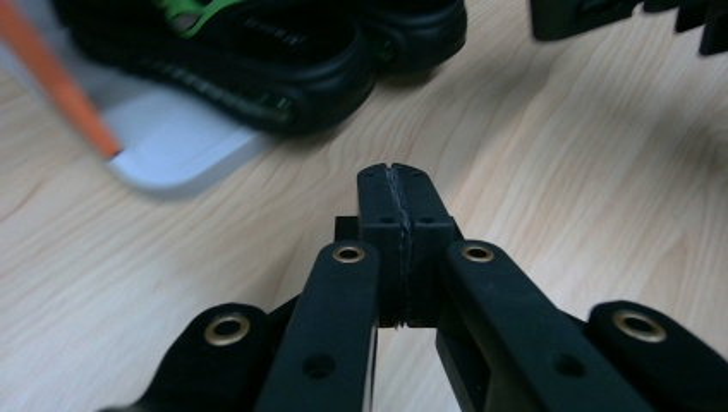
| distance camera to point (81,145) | 17 cm |
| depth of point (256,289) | 15 cm |
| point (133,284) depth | 14 cm |
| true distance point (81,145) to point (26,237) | 5 cm |
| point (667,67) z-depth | 28 cm |
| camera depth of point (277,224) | 16 cm |
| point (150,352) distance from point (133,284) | 3 cm |
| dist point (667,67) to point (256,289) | 34 cm |
